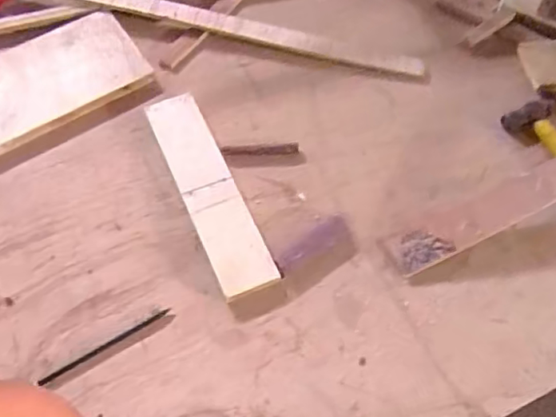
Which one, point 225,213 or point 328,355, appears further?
point 225,213

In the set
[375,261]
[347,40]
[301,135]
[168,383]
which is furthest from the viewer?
[347,40]

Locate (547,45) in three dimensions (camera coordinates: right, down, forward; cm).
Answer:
(37.1, -22.6, 80.0)

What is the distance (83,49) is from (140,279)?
34.4 cm

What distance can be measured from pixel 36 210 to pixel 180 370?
0.876 ft

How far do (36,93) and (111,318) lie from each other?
331mm

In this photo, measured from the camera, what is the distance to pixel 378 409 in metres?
0.592

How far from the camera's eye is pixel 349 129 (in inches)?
28.56

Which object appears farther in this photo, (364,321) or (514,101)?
(514,101)

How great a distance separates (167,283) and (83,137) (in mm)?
234

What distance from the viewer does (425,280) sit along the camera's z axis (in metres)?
0.655

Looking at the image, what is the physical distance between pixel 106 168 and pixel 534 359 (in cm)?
53.8

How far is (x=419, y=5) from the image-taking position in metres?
0.843

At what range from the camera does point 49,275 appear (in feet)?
2.097

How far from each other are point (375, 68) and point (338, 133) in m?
0.138

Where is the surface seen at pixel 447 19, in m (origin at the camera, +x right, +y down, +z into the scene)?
(0.245, -0.274, 0.830)

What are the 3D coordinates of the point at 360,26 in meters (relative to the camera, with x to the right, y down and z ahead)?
(0.121, -0.267, 0.834)

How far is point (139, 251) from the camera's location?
25.76 inches

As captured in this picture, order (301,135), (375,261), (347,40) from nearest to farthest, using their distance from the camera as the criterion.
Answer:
(375,261)
(301,135)
(347,40)

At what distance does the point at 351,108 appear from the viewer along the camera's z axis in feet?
2.441

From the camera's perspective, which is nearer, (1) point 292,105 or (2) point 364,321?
(2) point 364,321

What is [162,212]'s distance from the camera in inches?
26.94

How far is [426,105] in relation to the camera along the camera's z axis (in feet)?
2.455
